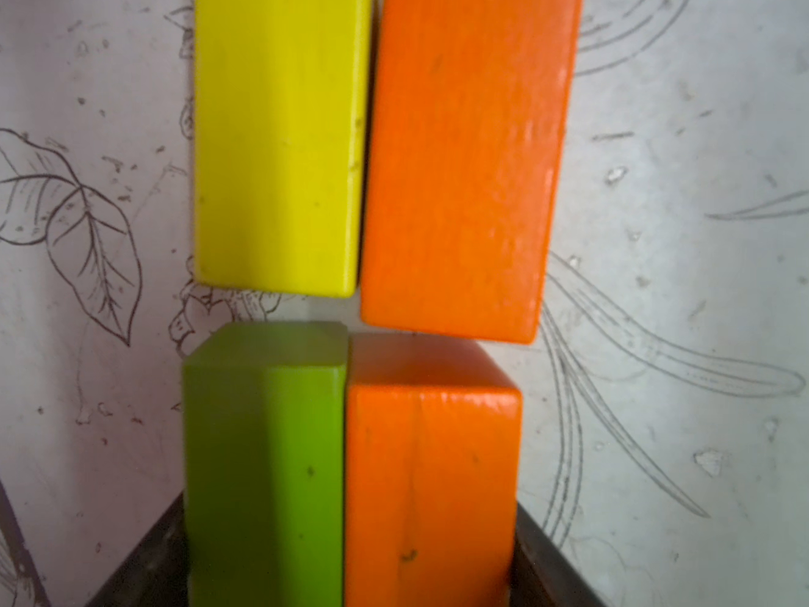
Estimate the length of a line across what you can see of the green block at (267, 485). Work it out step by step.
Real size: about 2.8 cm
Edges: (186, 485), (342, 485)
Size in the image = 342 - 186 = 156 px
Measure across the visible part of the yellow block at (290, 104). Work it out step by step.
Real size: about 2.9 cm
Edges: (195, 103), (366, 106)
Size in the image = sqrt((366 - 195)^2 + (106 - 103)^2) = 171 px
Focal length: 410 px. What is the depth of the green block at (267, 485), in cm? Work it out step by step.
Distance from the camera = focal length * real size / size in the image = 410 * 2.8 / 156 = 7.4 cm
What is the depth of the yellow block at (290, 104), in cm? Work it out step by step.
Distance from the camera = focal length * real size / size in the image = 410 * 2.9 / 171 = 7.0 cm
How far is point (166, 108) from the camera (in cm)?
10.3
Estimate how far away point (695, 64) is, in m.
0.084
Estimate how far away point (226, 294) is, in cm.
10.6
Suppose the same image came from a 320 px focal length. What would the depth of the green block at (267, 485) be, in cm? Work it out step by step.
Distance from the camera = focal length * real size / size in the image = 320 * 2.8 / 156 = 5.7 cm
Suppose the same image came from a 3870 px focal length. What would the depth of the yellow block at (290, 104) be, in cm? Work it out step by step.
Distance from the camera = focal length * real size / size in the image = 3870 * 2.9 / 171 = 65.6 cm
